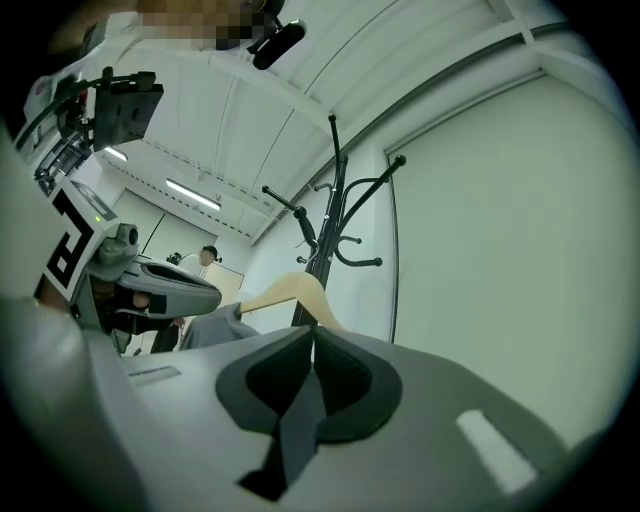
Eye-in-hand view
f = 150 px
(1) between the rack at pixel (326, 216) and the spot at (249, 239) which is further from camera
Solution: The more distant is the spot at (249, 239).
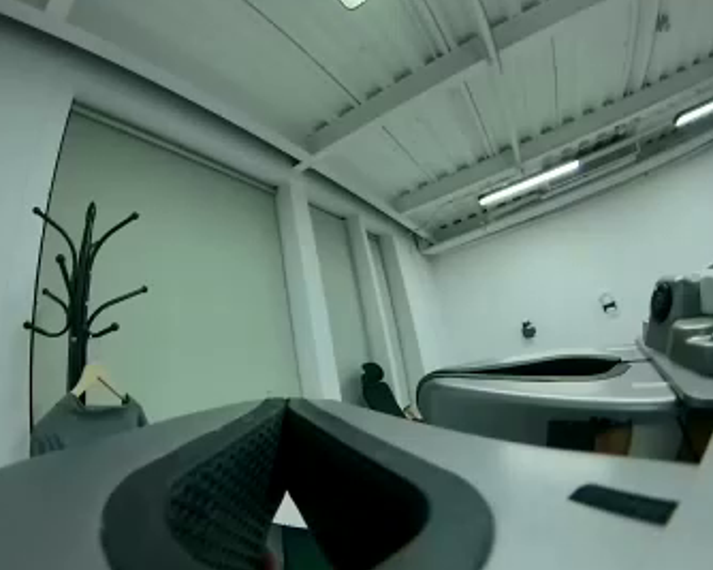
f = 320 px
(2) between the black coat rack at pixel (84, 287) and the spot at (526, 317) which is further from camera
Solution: The more distant is the spot at (526, 317).
